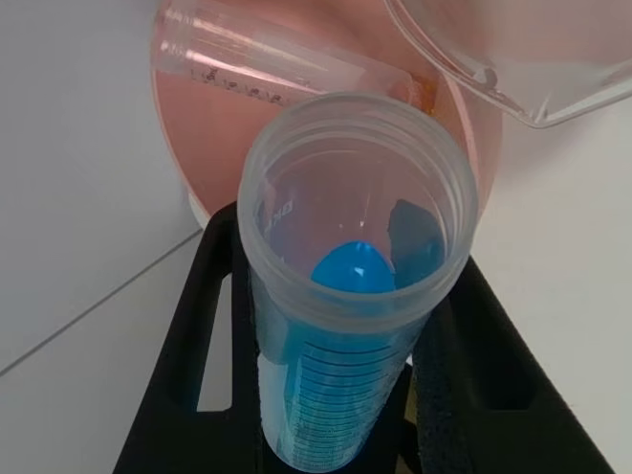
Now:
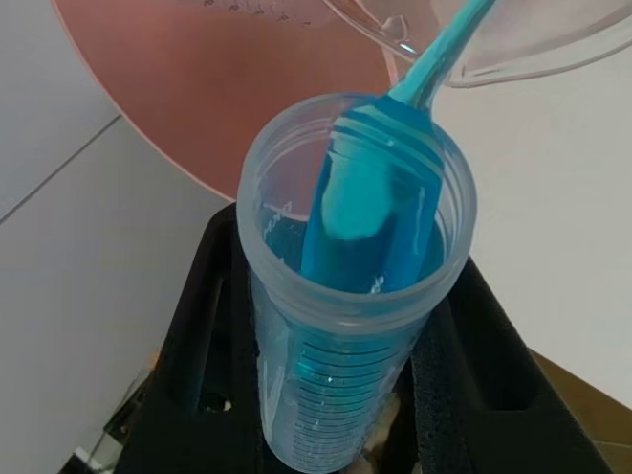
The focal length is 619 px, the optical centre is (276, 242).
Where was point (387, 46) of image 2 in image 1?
[482, 95]
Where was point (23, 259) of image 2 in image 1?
[78, 369]
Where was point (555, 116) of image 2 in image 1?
[612, 223]
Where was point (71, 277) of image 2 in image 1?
[118, 398]
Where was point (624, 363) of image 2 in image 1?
out of view
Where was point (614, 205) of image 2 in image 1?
out of view
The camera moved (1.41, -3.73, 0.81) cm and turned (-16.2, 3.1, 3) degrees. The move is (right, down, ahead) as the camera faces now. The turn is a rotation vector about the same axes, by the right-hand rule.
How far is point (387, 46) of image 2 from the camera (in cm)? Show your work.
In image 1: (482, 95)
Lens distortion: small
With the camera's turn undone = (482, 95) rotated by (16.2, -3.1, -3) degrees = (454, -116)
Shift in y = -116 - 46 = -162 px
Pixels from centre = -116 - 242 = -358 px
Depth = (focal length * move down - pixels from centre * move ahead) / shift = (619 * (-3.73) - (-358) * 0.81) / (-162) = (-2308.87 - (-289.98)) / (-162) = -2018.89 / (-162) = 12.5 cm
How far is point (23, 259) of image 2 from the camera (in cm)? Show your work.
In image 1: (78, 369)
Lens distortion: small
With the camera's turn undone = (78, 369) rotated by (16.2, -3.1, -3) degrees = (47, 204)
Shift in y = 204 - 259 = -55 px
Pixels from centre = 204 - 242 = -38 px
Depth = (focal length * move down - pixels from centre * move ahead) / shift = (619 * (-3.73) - (-38) * 0.81) / (-55) = (-2308.87 - (-30.78)) / (-55) = -2278.09 / (-55) = 41.4 cm
